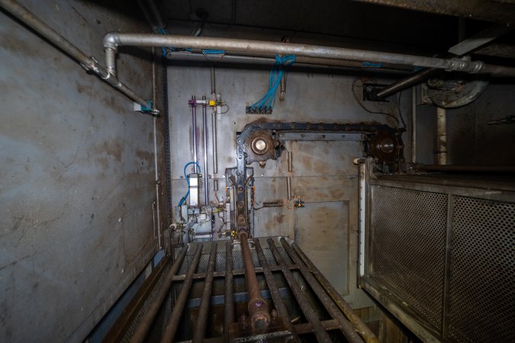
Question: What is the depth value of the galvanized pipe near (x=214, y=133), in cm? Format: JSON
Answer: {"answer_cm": 183}

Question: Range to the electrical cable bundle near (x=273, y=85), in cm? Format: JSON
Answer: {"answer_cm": 191}

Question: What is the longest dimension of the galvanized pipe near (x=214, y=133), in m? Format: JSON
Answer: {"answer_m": 1.11}

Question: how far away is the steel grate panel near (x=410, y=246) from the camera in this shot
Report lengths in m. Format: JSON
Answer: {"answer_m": 1.43}

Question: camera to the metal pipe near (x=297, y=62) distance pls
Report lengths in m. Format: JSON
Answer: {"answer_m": 1.91}

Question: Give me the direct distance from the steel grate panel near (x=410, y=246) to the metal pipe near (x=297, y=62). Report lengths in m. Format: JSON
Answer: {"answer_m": 1.73}

